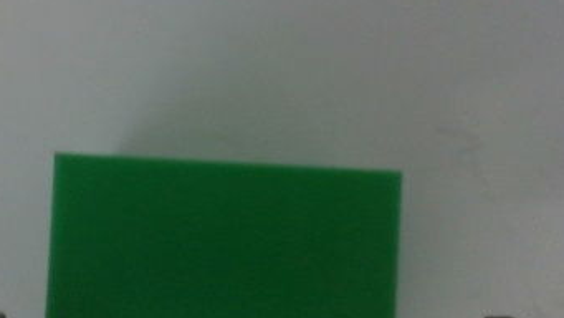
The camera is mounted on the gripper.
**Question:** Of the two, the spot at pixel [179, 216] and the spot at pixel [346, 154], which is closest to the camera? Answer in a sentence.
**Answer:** The spot at pixel [179, 216] sits closer.

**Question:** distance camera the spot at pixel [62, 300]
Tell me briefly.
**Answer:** Roughly 0.110 meters from the viewpoint.

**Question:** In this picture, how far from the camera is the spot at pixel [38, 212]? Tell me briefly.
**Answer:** Somewhere near 0.162 meters.

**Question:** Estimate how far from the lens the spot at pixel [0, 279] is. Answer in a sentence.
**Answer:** I'd estimate 0.162 meters.

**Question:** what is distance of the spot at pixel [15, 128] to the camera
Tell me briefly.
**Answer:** About 0.161 meters.

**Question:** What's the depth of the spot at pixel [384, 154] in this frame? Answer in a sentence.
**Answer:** I'd estimate 0.166 meters.

